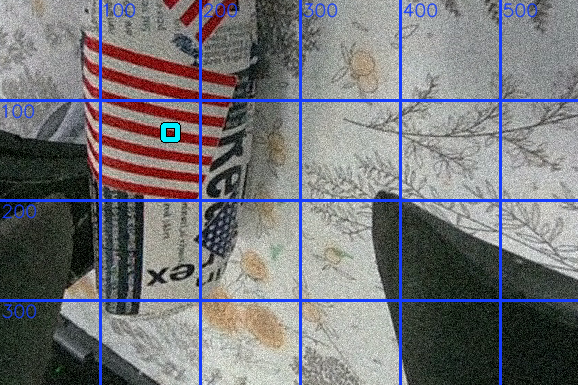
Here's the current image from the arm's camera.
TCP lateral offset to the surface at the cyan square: Left by 1.8 cm
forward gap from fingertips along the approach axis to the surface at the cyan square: 4.6 cm
